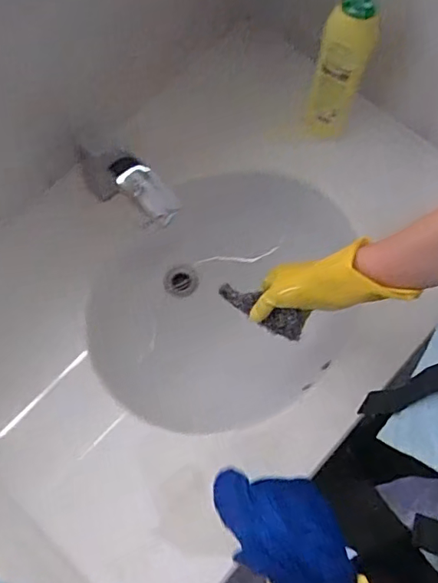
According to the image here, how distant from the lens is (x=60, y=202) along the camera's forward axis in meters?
0.831

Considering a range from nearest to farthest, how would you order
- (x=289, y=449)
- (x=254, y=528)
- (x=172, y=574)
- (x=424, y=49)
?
1. (x=254, y=528)
2. (x=172, y=574)
3. (x=289, y=449)
4. (x=424, y=49)

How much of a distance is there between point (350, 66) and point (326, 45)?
4.3 centimetres

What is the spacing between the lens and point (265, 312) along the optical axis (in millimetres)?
708

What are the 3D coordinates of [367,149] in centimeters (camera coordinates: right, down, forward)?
(25.1, -24.0, 92.1)

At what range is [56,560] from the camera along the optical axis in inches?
25.71

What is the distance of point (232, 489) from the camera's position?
0.557 m

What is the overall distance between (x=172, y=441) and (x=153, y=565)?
0.159 m

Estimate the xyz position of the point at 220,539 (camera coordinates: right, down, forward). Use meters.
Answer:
(0.002, 0.323, 0.687)

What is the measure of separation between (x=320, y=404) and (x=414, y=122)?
0.502 metres

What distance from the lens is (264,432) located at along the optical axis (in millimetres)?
736

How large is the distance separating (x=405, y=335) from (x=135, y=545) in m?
0.460

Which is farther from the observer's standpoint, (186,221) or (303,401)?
(186,221)

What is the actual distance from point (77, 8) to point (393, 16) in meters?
0.453

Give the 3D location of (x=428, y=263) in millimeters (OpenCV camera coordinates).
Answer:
(223, -30, 577)

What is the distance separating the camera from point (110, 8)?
756mm

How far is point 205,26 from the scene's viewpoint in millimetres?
896

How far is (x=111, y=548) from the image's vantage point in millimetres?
667

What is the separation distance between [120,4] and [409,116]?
48.7 centimetres

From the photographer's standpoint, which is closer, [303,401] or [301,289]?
[301,289]

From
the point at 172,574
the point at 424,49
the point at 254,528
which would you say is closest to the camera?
the point at 254,528

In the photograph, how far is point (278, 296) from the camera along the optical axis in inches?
27.06

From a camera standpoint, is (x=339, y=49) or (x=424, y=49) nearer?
(x=339, y=49)
